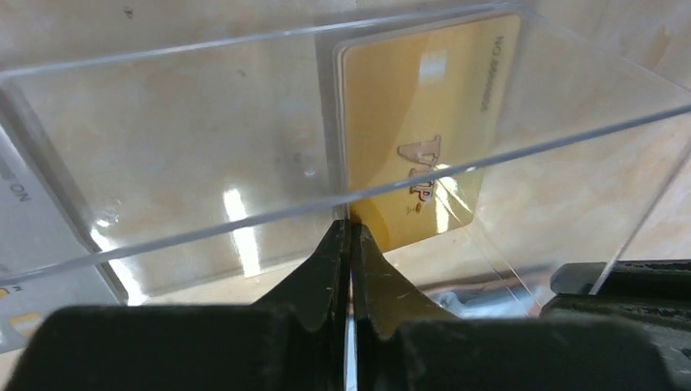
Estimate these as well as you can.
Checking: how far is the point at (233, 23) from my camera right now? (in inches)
4.0
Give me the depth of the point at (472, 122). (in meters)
0.144
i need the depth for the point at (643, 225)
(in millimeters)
251
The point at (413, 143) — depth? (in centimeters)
14.1
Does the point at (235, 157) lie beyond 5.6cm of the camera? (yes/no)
Yes
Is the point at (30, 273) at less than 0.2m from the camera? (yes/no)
Yes
